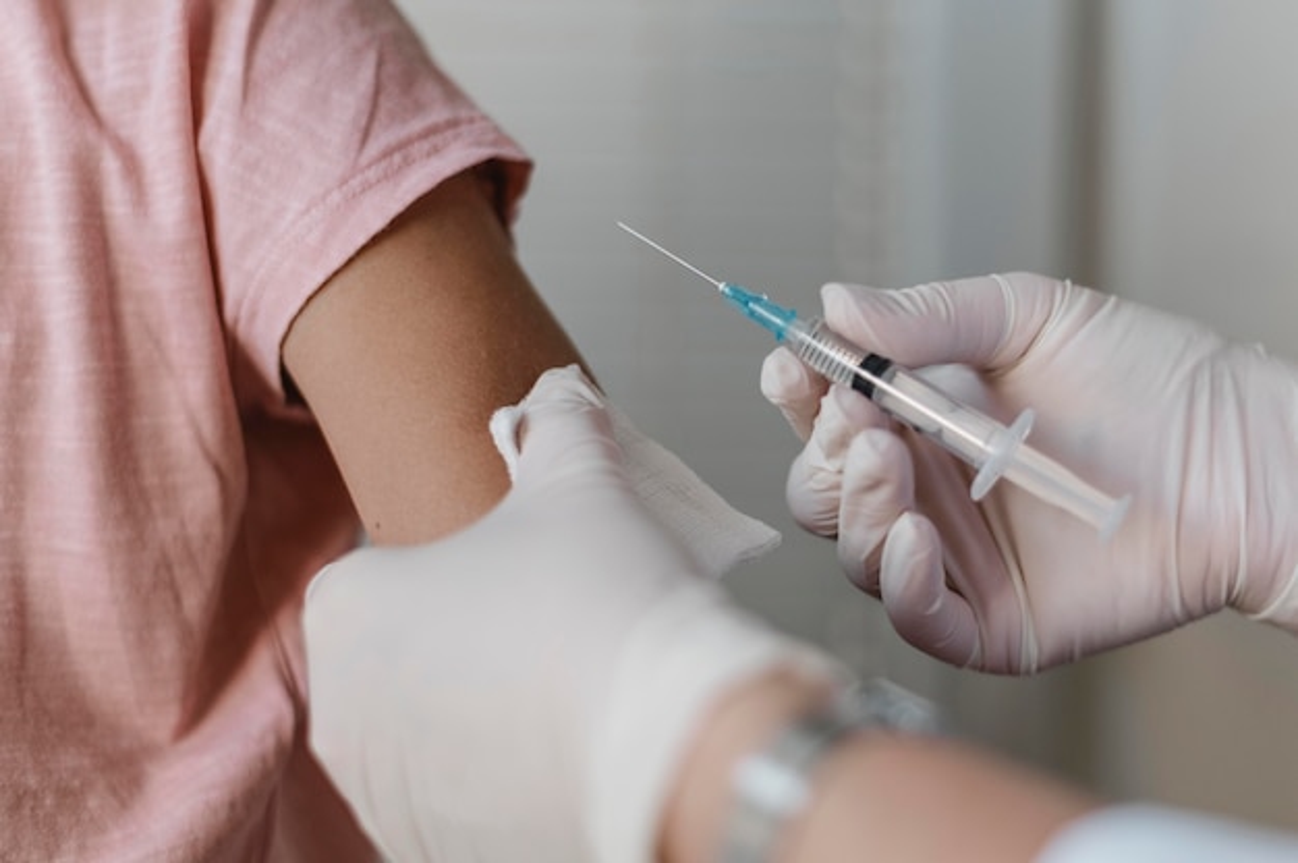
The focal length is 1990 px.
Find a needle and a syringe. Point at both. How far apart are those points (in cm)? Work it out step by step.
Needle: pixel (670, 256), depth ≈ 40.2 cm
Syringe: pixel (925, 409), depth ≈ 37.0 cm
Offset across the image ≈ 5.7 cm
Depth offset = 40.2 - 37.0 = 3.2 cm
Straight-line distance = √(offset across the image² + depth offset²) = √(5.7² + 3.2²) = 6.5 cm
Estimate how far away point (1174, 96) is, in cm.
45.6
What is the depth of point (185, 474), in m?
0.392
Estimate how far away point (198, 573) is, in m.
0.395
